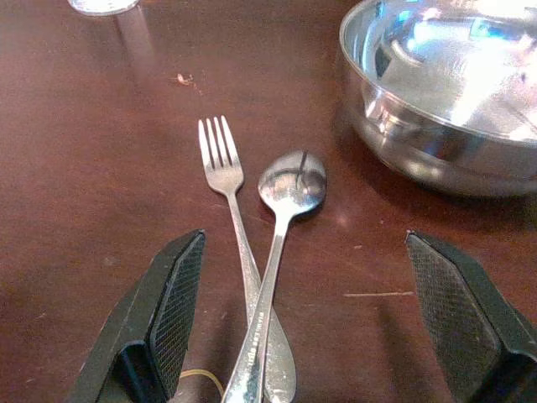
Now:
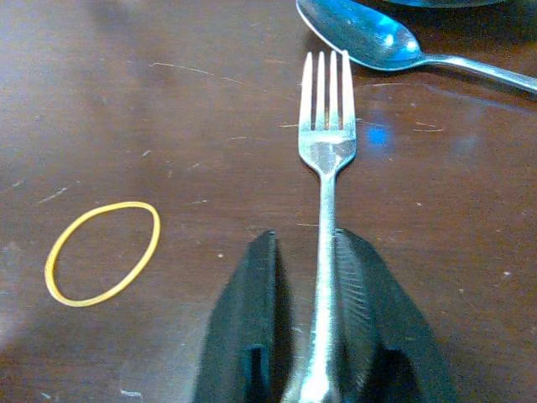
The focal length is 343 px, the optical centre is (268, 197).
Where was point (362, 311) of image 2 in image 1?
on the gripper
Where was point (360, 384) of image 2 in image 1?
on the gripper
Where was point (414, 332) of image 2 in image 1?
on the gripper
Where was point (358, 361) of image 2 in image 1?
on the gripper
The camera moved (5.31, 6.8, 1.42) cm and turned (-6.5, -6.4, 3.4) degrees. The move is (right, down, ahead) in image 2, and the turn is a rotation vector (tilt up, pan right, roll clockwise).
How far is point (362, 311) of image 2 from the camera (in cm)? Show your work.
Same point in image 1: it moves with the camera, so can't triangulate
Estimated depth ≈ 7.8 cm
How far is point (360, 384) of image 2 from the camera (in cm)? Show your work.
Same point in image 1: it moves with the camera, so can't triangulate
Estimated depth ≈ 7.2 cm
